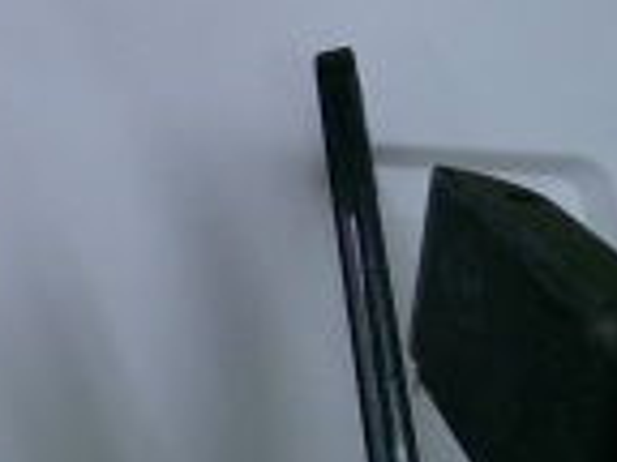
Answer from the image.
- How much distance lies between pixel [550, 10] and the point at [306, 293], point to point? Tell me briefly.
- Approximately 9.6cm.
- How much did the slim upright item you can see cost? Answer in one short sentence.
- I can't tell its price from a photo.
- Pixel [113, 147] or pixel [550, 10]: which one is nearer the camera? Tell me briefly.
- Pixel [113, 147].
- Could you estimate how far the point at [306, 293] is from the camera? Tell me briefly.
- Somewhere near 18.5cm.
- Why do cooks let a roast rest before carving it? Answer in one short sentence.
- Resting helps the meat keep its juices when it is cut.
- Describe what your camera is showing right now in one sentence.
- A slim dark bar with shiny streaks stands nearly upright beside a dark, angular shape on the right, in front of a blurry pale surface with a rounded raised outline.
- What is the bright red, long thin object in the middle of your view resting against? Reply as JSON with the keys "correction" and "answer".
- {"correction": "The long thin object is black, not bright red.", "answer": "It can't be told for sure whether it rests against anything; a pale surface is behind it."}
